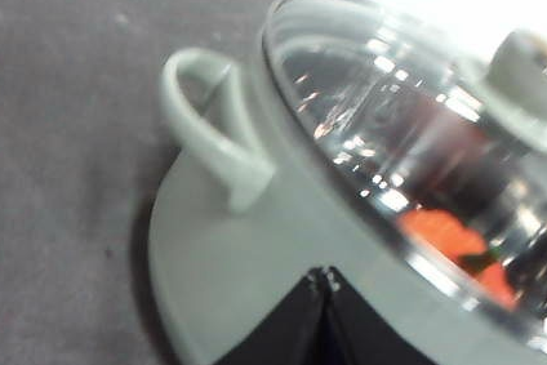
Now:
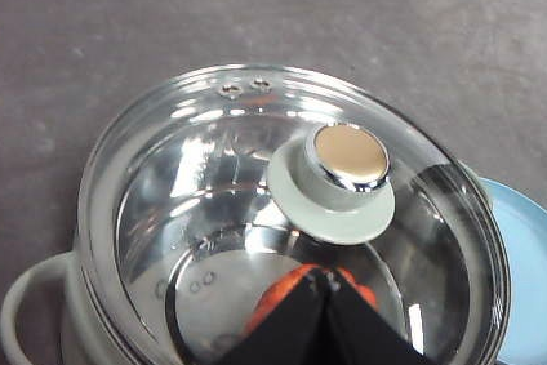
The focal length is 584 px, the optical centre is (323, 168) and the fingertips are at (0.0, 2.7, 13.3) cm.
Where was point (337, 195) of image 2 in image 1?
[539, 84]
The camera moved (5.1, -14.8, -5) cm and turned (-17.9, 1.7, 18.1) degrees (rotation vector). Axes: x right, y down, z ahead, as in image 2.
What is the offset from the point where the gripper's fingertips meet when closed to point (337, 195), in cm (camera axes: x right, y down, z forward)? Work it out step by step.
Same point in image 1: (539, 84)
Lens distortion: small
Corrected for the turn = (539, 84) rotated by (17.9, -1.7, -18.1) degrees = (473, -184)
Parallax in y = -184 - 195 = -379 px
Pixels from centre = -184 - 168 = -352 px
Depth = (focal length * move down - pixels from centre * move ahead) / parallax = (584 * (-14.8) - (-352) * (-5)) / (-379) = (-8643.2 - 1760) / (-379) = -10403.2 / (-379) = 27.4 cm
Right of the camera = (x - centre x) * depth / focal length = (337 - 323) * 27.4 / 584 = 0.7 cm
Down from the camera = (y - centre y) * depth / focal length = (195 - 168) * 27.4 / 584 = 1.3 cm
From the fingertips = (right, down, depth) - fingertips = (0.7, 1.3, 27.4) - (0.0, 2.7, 13.3) = (0.7, -1.4, 14.1) cm
Between the fingers? no
